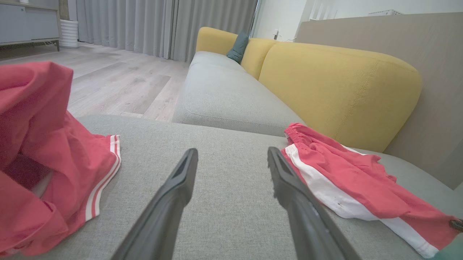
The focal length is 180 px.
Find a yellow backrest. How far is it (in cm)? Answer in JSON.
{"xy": [349, 89], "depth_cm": 63.9}
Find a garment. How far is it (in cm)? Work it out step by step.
Location: (50, 147)
Edge pixels: (60, 65), (60, 241)
Apparent size = 241 - 65 = 176 px
Actual size ~ 16.8 cm
Distance = focal length * actual size / apparent size = 180 * 16.8 / 176 = 17.2 cm
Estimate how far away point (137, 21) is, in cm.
301.4
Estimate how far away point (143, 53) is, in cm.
328.1
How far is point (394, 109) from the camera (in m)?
0.636
